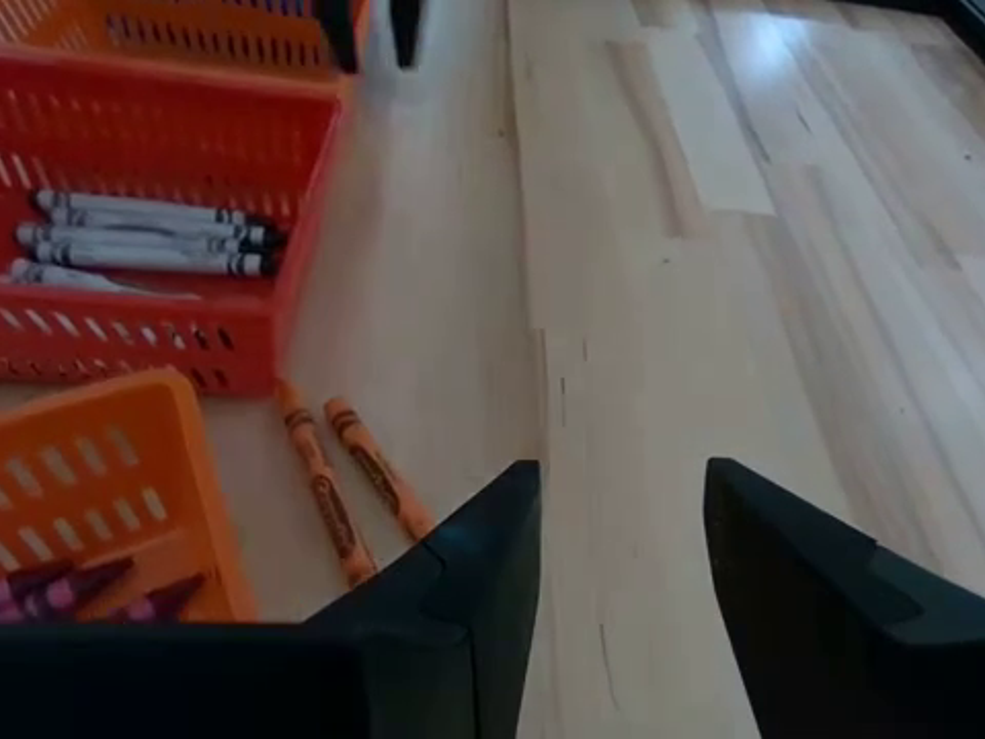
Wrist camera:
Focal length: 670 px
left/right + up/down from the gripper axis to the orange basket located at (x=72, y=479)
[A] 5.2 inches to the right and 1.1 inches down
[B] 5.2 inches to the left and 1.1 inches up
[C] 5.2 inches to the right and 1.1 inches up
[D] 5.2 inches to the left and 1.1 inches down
[D] 5.2 inches to the left and 1.1 inches down
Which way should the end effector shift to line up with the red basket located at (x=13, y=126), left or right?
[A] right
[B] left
[B] left
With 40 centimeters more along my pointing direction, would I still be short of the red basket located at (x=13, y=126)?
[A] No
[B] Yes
[A] No
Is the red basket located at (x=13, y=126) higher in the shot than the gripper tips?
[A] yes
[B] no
[A] yes
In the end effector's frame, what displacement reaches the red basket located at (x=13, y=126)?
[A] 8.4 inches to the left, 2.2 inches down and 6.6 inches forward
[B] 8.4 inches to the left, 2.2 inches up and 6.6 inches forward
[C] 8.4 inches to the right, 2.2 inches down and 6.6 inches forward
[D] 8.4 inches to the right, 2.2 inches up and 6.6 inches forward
[B] 8.4 inches to the left, 2.2 inches up and 6.6 inches forward
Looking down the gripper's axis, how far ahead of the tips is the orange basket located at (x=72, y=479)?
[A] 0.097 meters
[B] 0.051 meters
[B] 0.051 meters
